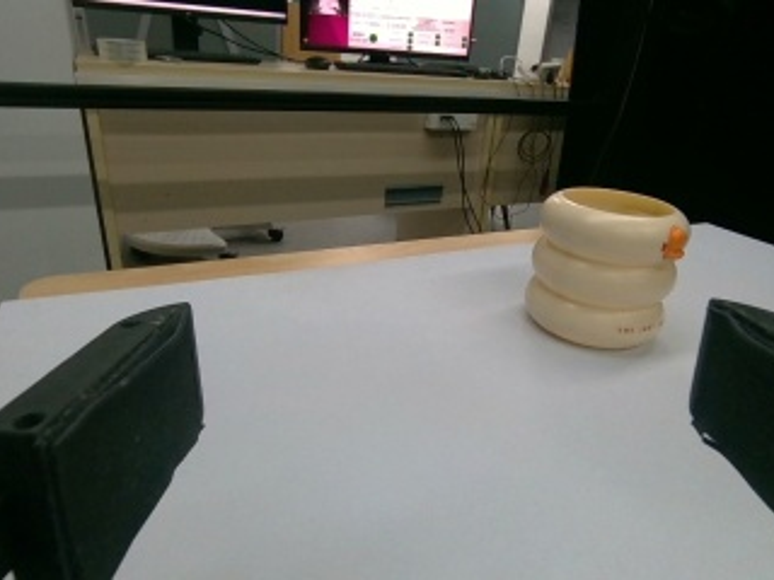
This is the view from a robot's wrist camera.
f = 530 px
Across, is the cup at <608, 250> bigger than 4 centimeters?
Yep.
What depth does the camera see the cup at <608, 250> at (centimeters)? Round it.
Approximately 35 centimeters.
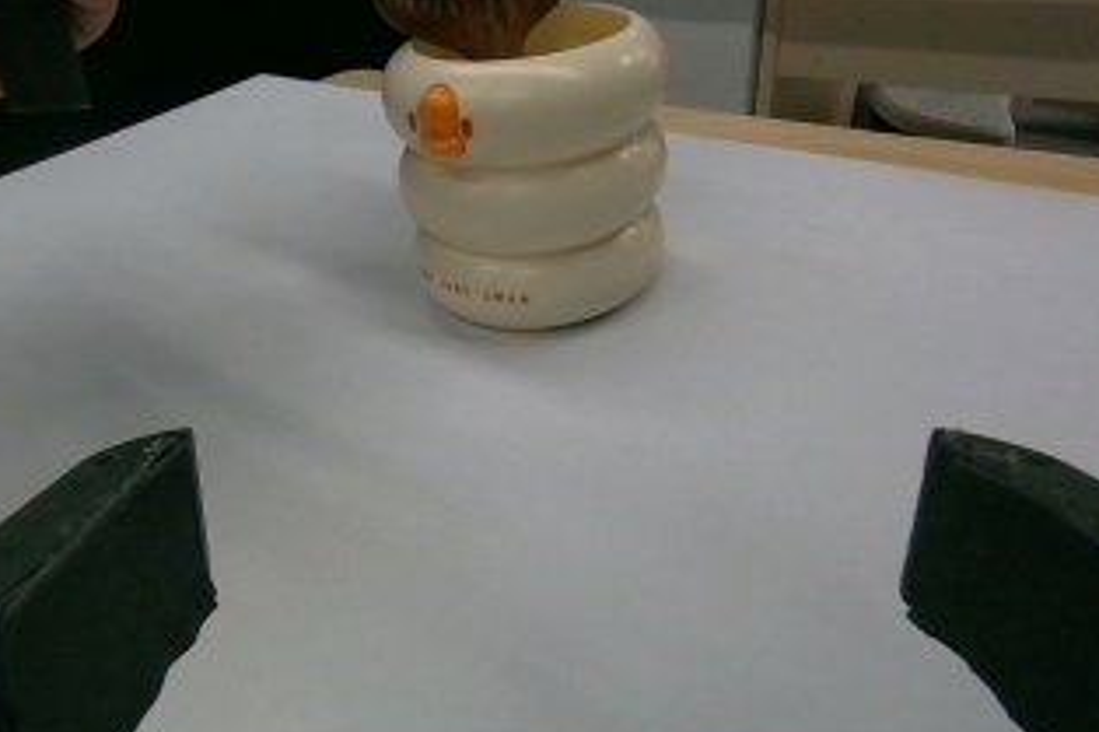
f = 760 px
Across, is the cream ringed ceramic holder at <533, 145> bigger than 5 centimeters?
Yep.
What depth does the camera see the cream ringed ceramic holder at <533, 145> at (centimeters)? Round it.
Approximately 25 centimeters.
